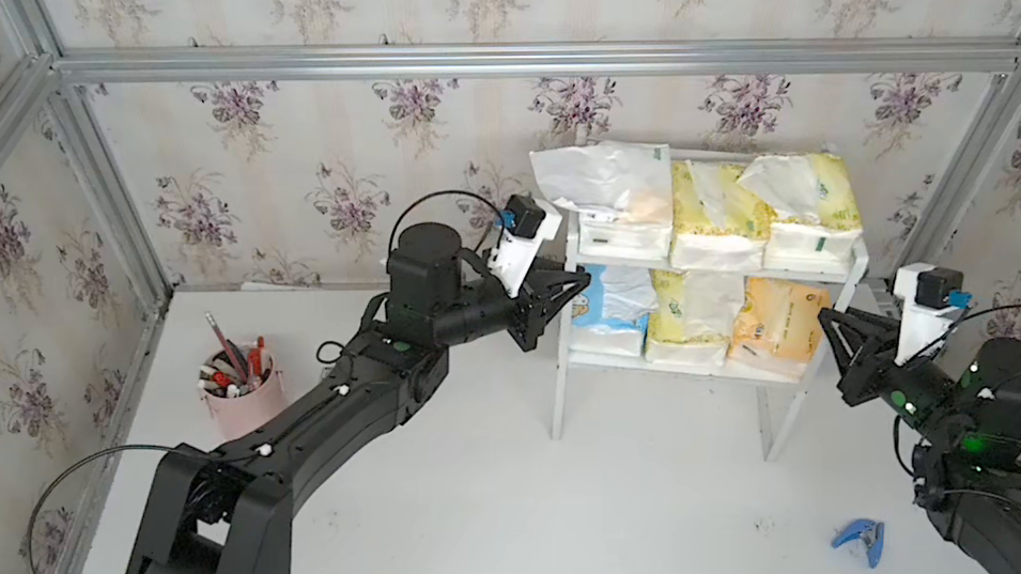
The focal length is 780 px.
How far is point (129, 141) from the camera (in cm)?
105.6
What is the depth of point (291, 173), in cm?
111.3
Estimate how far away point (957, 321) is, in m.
0.698
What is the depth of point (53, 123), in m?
0.988
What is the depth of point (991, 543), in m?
0.591
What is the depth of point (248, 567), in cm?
49.6
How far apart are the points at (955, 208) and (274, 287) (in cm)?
103.0
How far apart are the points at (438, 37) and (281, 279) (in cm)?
47.5
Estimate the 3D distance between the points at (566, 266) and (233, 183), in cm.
56.2
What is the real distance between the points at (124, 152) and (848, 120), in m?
0.992
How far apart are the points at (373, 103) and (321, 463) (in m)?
0.619
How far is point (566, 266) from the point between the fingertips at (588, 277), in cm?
3.4
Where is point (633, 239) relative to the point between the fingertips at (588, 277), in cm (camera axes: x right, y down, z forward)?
3.8, -3.1, -5.7
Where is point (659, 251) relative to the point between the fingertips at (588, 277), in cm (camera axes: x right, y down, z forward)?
6.5, -2.1, -4.7
